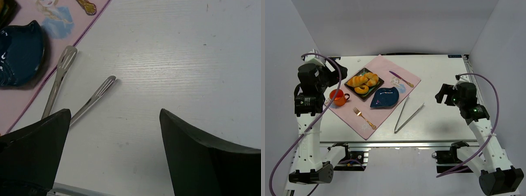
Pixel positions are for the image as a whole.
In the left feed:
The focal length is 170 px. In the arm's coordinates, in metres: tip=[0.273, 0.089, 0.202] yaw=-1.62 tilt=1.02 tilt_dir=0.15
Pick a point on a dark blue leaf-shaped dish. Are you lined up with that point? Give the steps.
Dark blue leaf-shaped dish: at (13, 54)
Where the gripper would land, going straight down: (148, 112)
Gap right in the image ≈ -0.325 m
Gap up in the image ≈ 0.137 m
Image right, in the arm's axes = (cos(yaw), sin(yaw)) = (cos(-1.62), sin(-1.62)) = (-0.049, -0.999)
Image up, in the arm's axes = (-sin(yaw), cos(yaw)) = (0.999, -0.049)
Move = gap right × image right + gap up × image up = -0.325 × (-0.049, -0.999) + 0.137 × (0.999, -0.049) = (0.153, 0.318) m
Target = tip + move = (0.273, 0.089) + (0.153, 0.318) = (0.426, 0.407) m
Distance to move = √(0.153² + 0.318²) = 0.353 m
Lined up (within 0.02 m)? 0.353 ≥ 0.02, so no
